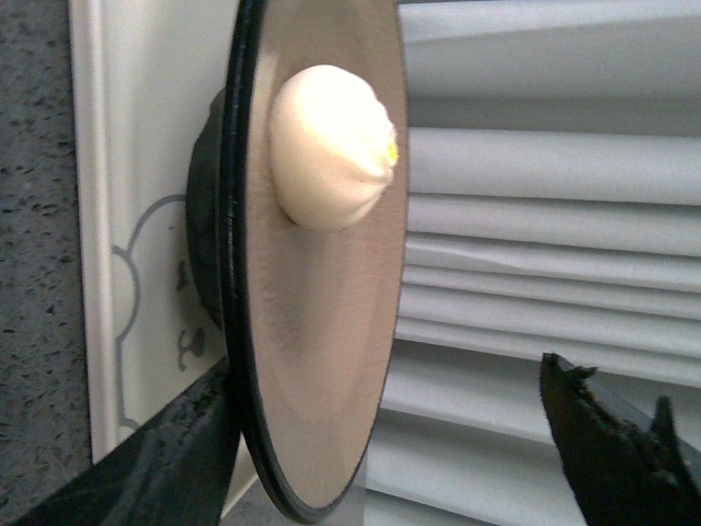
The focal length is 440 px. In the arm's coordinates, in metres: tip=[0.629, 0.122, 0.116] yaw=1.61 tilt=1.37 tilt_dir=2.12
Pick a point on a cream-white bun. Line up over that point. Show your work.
Cream-white bun: at (334, 153)
Spot straight below the gripper: (114, 345)
Error right in the image ≈ 0.033 m
Error up in the image ≈ 0.057 m
Image right, in the arm's axes = (cos(yaw), sin(yaw)) = (cos(1.61), sin(1.61)) = (-0.039, 0.999)
Image up, in the arm's axes = (-sin(yaw), cos(yaw)) = (-0.999, -0.039)
Move = error right × image right + error up × image up = 0.033 × (-0.039, 0.999) + 0.057 × (-0.999, -0.039) = (-0.058, 0.031) m
New position = tip + move = (0.629, 0.122) + (-0.058, 0.031) = (0.571, 0.153) m
Distance to move = √((-0.058)² + 0.031²) = 0.066 m
Lined up to begin with (within 0.02 m)? 0.066 ≥ 0.02, so no
